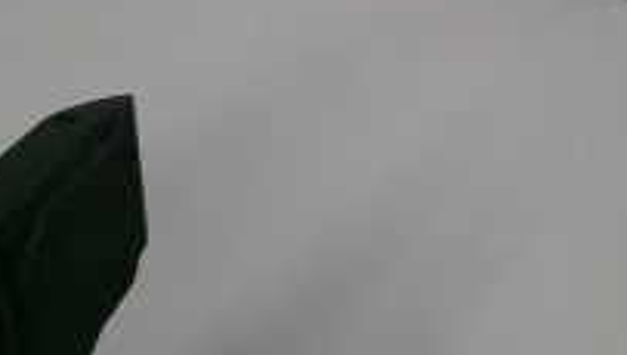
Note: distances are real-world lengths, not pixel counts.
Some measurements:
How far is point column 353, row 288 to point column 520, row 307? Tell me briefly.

That's roughly 55mm.

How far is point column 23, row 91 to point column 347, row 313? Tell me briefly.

That's roughly 125mm.

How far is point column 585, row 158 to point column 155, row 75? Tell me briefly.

That's roughly 160mm.

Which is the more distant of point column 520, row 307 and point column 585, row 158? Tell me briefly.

Point column 585, row 158 is more distant.

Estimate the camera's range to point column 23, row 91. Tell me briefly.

Depth: 219mm.

